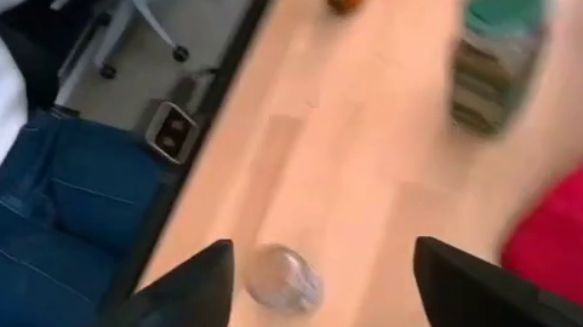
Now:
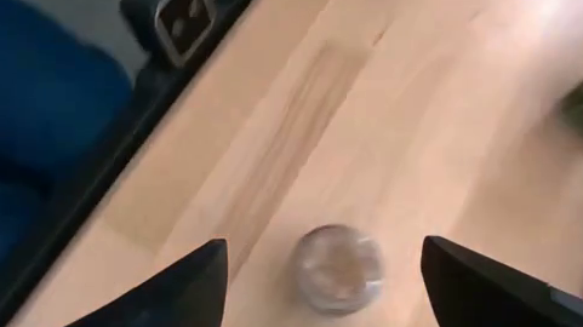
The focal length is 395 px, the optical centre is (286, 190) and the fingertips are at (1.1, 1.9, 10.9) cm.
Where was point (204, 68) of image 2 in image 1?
[196, 160]
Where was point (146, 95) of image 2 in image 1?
[161, 187]
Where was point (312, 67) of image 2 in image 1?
[267, 140]
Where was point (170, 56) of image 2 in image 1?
[169, 159]
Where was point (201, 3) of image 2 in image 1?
[183, 119]
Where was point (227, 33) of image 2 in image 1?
[208, 132]
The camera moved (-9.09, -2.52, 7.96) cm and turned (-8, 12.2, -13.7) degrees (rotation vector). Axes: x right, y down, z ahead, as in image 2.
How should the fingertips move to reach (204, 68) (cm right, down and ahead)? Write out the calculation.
Match in image 1: (196, 160)
Lens distortion: small
Without the rotation = (196, 160) rotated by (8, -12.2, 13.7) degrees = (117, 66)
Shift in x = 117 - 204 = -87 px
Pixels from centre = 117 - 286 = -169 px
Depth = (focal length * move right - pixels from centre * move ahead) / shift = (395 * (-9.09) - (-169) * 7.96) / (-87) = (-3590.55 - (-1345.24)) / (-87) = -2245.31 / (-87) = 25.8 cm
Right of the camera = (x - centre x) * depth / focal length = (204 - 286) * 25.8 / 395 = -5.4 cm
Down from the camera = (y - centre y) * depth / focal length = (68 - 190) * 25.8 / 395 = -8.0 cm
From the fingertips = (right, down, depth) - fingertips = (-5.4, -8.0, 25.8) - (1.1, 1.9, 10.9) = (-6.5, -9.9, 14.9) cm
Between the fingers? no
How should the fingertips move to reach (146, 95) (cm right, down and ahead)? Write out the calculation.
Match in image 1: (161, 187)
Lens distortion: small
Without the rotation = (161, 187) rotated by (8, -12.2, 13.7) degrees = (70, 85)
Shift in x = 70 - 146 = -76 px
Pixels from centre = 70 - 286 = -216 px
Depth = (focal length * move right - pixels from centre * move ahead) / shift = (395 * (-9.09) - (-216) * 7.96) / (-76) = (-3590.55 - (-1719.36)) / (-76) = -1871.19 / (-76) = 24.6 cm
Right of the camera = (x - centre x) * depth / focal length = (146 - 286) * 24.6 / 395 = -8.7 cm
Down from the camera = (y - centre y) * depth / focal length = (95 - 190) * 24.6 / 395 = -5.9 cm
From the fingertips = (right, down, depth) - fingertips = (-8.7, -5.9, 24.6) - (1.1, 1.9, 10.9) = (-9.8, -7.8, 13.7) cm
Between the fingers? no
